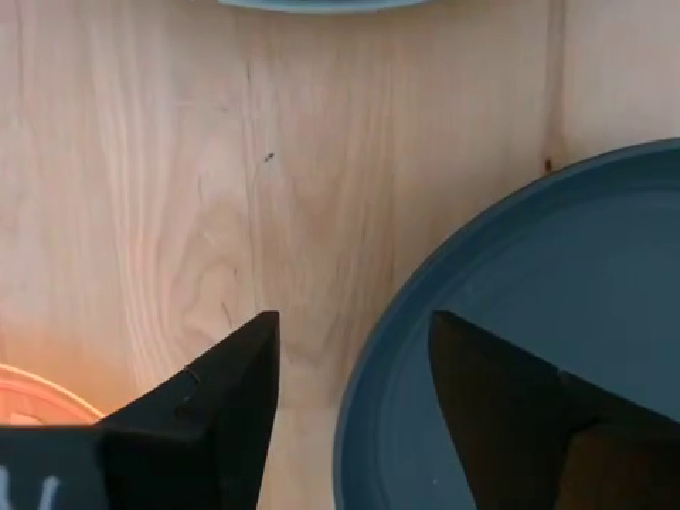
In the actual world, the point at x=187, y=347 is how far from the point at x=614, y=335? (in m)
0.146 m
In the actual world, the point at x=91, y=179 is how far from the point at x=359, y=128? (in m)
0.090 m
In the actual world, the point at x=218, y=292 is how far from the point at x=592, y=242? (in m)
0.123 m
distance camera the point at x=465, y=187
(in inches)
6.0 in
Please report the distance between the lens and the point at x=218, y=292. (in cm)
15.7 cm
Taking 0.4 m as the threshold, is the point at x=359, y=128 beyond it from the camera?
no
